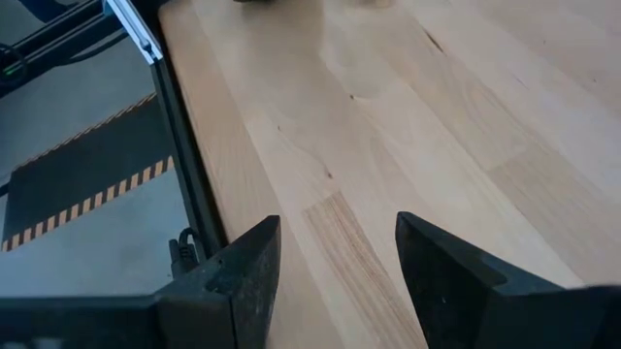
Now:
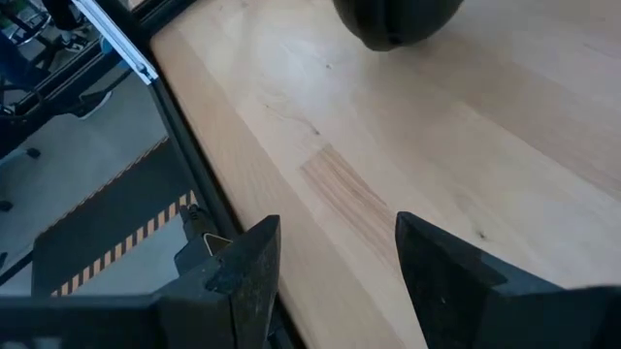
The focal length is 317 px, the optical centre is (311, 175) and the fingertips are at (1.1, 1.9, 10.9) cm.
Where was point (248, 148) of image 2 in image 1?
[252, 173]
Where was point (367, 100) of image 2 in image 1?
[388, 150]
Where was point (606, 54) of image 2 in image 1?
out of view
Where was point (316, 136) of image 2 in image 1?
[328, 179]
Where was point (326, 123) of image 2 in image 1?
[341, 167]
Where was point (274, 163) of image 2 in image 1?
[277, 198]
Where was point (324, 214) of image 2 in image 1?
[322, 271]
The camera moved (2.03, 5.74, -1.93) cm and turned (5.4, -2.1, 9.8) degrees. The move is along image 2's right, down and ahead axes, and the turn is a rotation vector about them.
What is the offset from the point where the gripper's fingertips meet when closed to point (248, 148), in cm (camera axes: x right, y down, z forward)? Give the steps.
Match in image 1: (252, 173)
Lens distortion: small
Without the rotation = (252, 173) rotated by (-5.4, 2.1, -9.8) degrees = (267, 212)
Disparity in y = 212 - 148 = 64 px
Pixels from centre = 212 - 175 = 37 px
Depth = (focal length * move down - pixels from centre * move ahead) / disparity = (317 * 5.74 - 37 * (-1.93)) / 64 = (1819.58 - (-71.41)) / 64 = 1890.99 / 64 = 29.5 cm
Right of the camera = (x - centre x) * depth / focal length = (248 - 311) * 29.5 / 317 = -5.9 cm
Down from the camera = (y - centre y) * depth / focal length = (148 - 175) * 29.5 / 317 = -2.5 cm
From the fingertips = (right, down, depth) - fingertips = (-5.9, -2.5, 29.5) - (1.1, 1.9, 10.9) = (-7.0, -4.4, 18.6) cm
Between the fingers? no
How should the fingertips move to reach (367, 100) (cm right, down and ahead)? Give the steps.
Match in image 1: (388, 150)
Lens distortion: small
Without the rotation = (388, 150) rotated by (-5.4, 2.1, -9.8) degrees = (397, 166)
Disparity in y = 166 - 100 = 66 px
Pixels from centre = 166 - 175 = -9 px
Depth = (focal length * move down - pixels from centre * move ahead) / disparity = (317 * 5.74 - (-9) * (-1.93)) / 66 = (1819.58 - 17.37) / 66 = 1802.21 / 66 = 27.3 cm
Right of the camera = (x - centre x) * depth / focal length = (367 - 311) * 27.3 / 317 = 4.8 cm
Down from the camera = (y - centre y) * depth / focal length = (100 - 175) * 27.3 / 317 = -6.5 cm
From the fingertips = (right, down, depth) - fingertips = (4.8, -6.5, 27.3) - (1.1, 1.9, 10.9) = (3.7, -8.4, 16.4) cm
Between the fingers? no
